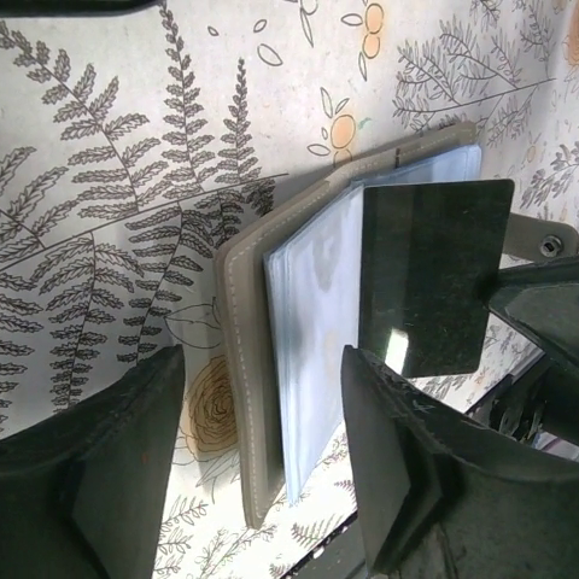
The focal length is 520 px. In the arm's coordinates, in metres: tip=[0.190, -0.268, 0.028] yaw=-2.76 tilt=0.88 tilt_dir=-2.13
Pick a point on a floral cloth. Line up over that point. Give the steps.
Floral cloth: pixel (18, 168)
Where the gripper would land: (259, 357)
Offset right in the picture ≈ -0.051 m
Offset up in the picture ≈ 0.058 m
Picture right, in the arm's axes = (cos(yaw), sin(yaw)) = (cos(-2.76), sin(-2.76)) = (-0.928, -0.372)
Picture up, in the arm's axes = (-sin(yaw), cos(yaw)) = (0.372, -0.928)
Move = offset right · picture right + offset up · picture up = -0.051 · (-0.928, -0.372) + 0.058 · (0.372, -0.928) = (0.069, -0.035) m
New position = tip + move = (0.190, -0.268) + (0.069, -0.035) = (0.259, -0.303) m
Length of the move = √(0.069² + (-0.035)²) = 0.077 m
Lined up before the move (within 0.02 m)? 0.077 ≥ 0.02, so no
